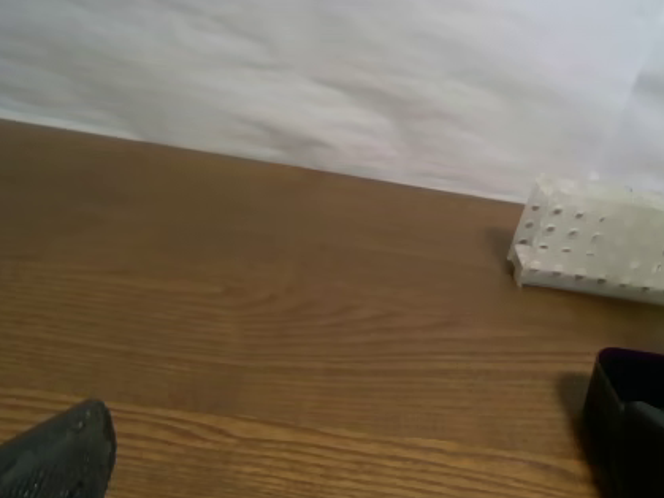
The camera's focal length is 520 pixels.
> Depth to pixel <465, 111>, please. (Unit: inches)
Around 23.0 in.
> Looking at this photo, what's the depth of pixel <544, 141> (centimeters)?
Around 59.5 cm.
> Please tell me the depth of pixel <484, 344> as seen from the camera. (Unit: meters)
Around 0.395 m.
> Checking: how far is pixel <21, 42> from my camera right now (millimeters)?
Around 585 mm.
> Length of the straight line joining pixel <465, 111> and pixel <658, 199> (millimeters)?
Around 225 mm.
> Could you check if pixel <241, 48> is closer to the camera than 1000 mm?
Yes.
